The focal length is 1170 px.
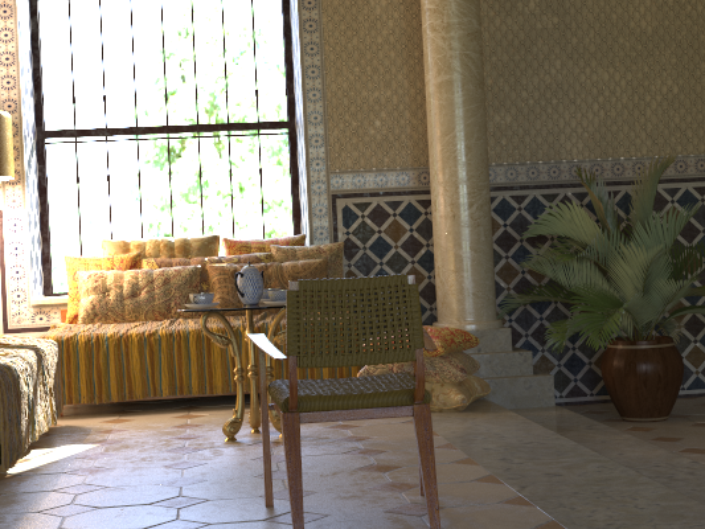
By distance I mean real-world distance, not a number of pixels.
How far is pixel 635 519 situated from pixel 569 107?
7.34m

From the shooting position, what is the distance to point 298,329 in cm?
549

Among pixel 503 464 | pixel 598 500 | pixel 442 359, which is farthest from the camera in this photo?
pixel 442 359

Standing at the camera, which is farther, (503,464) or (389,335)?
(503,464)

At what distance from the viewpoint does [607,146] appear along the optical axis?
40.4ft

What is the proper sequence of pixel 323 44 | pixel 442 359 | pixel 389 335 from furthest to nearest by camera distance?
pixel 323 44
pixel 442 359
pixel 389 335

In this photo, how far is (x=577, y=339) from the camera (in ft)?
40.3

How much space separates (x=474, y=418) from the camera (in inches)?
359

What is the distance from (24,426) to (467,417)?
11.2ft

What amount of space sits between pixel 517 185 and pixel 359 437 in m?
4.60

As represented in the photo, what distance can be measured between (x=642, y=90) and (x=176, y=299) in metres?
5.36

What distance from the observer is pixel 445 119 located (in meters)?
11.2

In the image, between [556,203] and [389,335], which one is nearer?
[389,335]

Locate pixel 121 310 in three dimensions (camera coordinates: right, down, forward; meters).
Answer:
(-2.17, 0.43, 10.92)

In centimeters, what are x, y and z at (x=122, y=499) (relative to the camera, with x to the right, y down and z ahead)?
(-130, 132, 659)

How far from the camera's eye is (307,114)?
11.9 m

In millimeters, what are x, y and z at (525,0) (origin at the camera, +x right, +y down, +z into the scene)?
(1807, -2755, 12220)

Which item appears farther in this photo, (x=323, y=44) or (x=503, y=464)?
(x=323, y=44)

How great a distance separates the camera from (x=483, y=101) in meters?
11.3

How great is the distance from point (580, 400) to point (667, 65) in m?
3.64

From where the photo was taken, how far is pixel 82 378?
10351mm

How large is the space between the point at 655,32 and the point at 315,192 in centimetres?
399

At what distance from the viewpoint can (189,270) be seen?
1111 centimetres
